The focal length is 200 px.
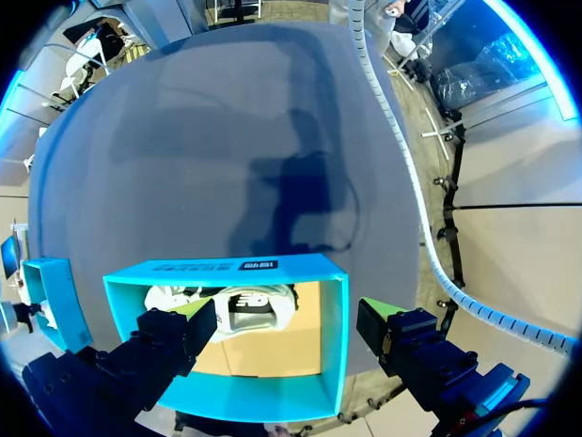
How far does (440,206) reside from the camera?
124.5 cm

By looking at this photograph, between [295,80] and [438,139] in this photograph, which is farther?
[438,139]

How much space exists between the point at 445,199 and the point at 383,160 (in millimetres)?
1365

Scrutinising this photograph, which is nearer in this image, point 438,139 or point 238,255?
point 238,255

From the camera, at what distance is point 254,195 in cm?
35.7

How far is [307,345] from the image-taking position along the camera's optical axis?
0.36 meters

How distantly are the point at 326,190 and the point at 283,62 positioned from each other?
0.33 metres

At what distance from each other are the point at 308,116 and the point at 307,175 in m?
0.13

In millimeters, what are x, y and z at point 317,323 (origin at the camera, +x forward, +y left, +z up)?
(358, -54, -211)

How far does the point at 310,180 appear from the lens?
36.4 cm

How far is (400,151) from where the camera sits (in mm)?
377

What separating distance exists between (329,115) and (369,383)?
1941mm

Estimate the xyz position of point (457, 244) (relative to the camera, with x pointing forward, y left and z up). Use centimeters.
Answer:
(126.3, -144.2, -21.1)

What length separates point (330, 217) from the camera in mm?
365

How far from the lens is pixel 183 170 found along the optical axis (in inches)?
13.70

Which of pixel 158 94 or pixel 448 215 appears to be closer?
pixel 158 94

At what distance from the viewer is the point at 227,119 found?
354 millimetres

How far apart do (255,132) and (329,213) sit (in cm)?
21.1

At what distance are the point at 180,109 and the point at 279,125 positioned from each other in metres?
0.23

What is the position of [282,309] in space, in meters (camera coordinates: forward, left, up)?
(0.245, 0.011, -0.121)

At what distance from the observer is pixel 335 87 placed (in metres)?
0.37
